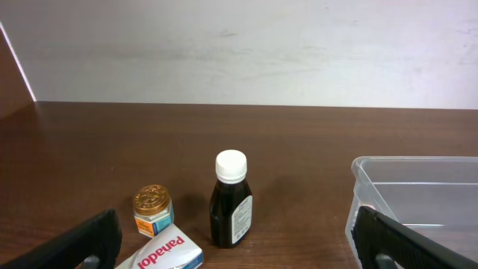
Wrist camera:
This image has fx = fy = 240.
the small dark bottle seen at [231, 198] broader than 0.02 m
yes
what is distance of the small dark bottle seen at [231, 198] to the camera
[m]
That's 0.236 m.
